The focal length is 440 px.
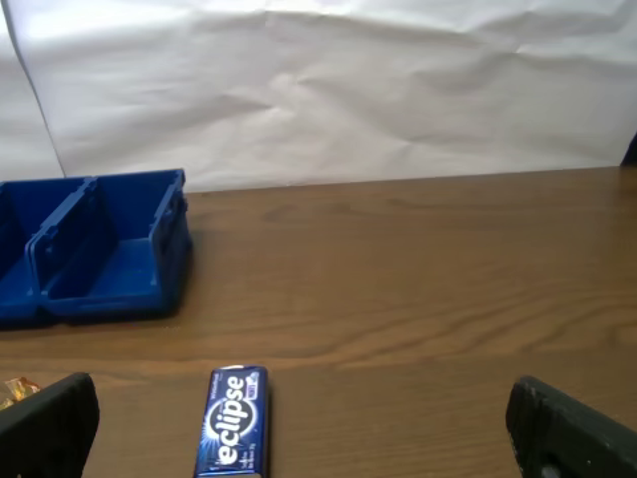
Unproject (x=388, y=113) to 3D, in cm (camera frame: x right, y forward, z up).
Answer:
(9.2, 58.5, 16.8)

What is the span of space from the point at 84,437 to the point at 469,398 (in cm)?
26.6

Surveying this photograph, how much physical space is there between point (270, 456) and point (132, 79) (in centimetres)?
47.4

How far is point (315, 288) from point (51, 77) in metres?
0.42

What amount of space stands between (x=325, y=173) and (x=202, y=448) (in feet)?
1.44

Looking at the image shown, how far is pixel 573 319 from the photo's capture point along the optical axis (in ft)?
1.20

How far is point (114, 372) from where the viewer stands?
32.5cm

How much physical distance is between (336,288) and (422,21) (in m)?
0.35

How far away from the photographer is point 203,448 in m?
0.24

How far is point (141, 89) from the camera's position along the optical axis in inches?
21.29

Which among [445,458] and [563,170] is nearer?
[445,458]

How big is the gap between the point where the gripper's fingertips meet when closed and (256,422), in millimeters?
179

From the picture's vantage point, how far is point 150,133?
0.57 meters

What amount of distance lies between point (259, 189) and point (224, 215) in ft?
0.30

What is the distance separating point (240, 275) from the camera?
0.44 meters

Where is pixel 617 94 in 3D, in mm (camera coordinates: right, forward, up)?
(406, 601, 196)

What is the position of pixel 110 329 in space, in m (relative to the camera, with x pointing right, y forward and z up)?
(-0.180, 0.368, -0.079)

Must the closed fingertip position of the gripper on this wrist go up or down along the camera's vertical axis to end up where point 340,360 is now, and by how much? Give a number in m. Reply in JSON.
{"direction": "down", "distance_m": 0.061}

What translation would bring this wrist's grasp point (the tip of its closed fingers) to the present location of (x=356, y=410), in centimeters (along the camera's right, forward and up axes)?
(2.8, 19.2, -8.4)

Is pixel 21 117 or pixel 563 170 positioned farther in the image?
pixel 563 170

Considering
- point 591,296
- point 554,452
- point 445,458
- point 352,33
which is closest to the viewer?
point 554,452

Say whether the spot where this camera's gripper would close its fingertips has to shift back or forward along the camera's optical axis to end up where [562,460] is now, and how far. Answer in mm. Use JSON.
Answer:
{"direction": "back", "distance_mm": 18}

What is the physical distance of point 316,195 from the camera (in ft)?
1.95

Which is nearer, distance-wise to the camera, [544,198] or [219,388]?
[219,388]

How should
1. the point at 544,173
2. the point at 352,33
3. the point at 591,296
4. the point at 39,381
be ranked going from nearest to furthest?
the point at 39,381 → the point at 591,296 → the point at 352,33 → the point at 544,173

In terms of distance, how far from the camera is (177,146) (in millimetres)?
581

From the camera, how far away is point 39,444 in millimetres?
75
